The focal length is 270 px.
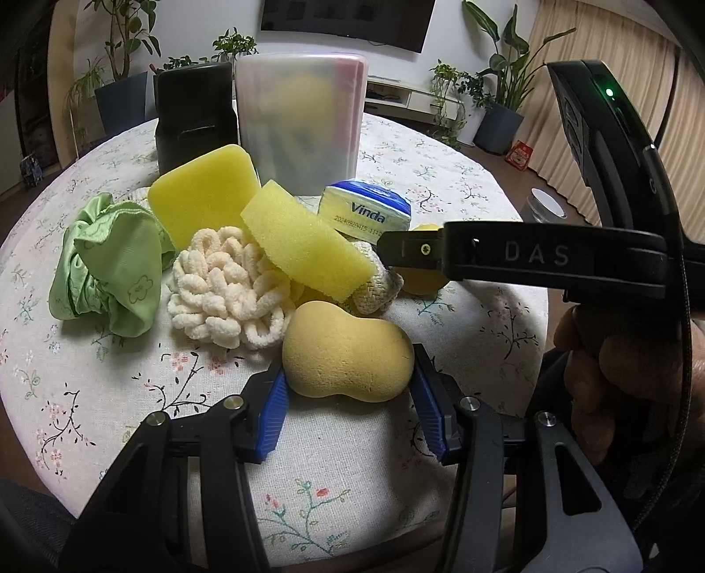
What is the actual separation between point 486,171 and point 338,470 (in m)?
0.42

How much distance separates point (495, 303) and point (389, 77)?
2.45 meters

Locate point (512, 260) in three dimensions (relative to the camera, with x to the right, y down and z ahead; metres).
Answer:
(0.048, -0.006, 0.070)

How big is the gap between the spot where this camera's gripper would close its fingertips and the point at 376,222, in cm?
6.8

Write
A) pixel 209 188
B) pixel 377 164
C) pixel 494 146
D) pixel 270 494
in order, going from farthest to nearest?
pixel 494 146
pixel 377 164
pixel 209 188
pixel 270 494

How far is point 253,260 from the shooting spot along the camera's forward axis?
120 mm

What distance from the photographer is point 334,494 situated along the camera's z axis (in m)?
0.08

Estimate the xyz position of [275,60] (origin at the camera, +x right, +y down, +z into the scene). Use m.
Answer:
(-0.053, -0.155, 0.138)

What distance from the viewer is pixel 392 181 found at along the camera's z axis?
0.27 metres

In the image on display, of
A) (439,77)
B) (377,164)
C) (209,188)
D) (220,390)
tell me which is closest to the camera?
(220,390)

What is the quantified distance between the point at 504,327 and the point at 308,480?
0.495 ft

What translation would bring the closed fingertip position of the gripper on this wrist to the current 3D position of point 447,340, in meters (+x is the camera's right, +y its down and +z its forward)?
(0.056, -0.001, 0.017)

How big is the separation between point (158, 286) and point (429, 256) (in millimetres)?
124

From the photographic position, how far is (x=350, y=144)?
210 mm

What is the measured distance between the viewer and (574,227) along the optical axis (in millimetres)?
57

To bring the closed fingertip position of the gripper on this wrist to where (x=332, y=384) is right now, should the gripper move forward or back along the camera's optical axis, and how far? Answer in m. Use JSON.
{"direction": "back", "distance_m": 0.036}

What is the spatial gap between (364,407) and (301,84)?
20.8cm

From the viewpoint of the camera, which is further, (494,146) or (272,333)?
(494,146)

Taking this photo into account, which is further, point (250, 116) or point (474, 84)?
point (474, 84)

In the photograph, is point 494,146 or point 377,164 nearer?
point 377,164

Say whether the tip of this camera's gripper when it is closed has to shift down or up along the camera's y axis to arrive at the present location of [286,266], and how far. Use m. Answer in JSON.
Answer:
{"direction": "up", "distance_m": 0.041}

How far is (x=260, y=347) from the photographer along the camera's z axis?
0.11 meters

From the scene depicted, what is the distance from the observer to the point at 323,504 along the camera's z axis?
0.08 m

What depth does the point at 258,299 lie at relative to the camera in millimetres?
114

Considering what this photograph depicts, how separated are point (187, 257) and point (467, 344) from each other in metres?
0.16

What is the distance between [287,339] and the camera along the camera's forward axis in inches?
3.94

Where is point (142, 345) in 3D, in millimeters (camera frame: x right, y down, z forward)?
(-109, 34, 110)
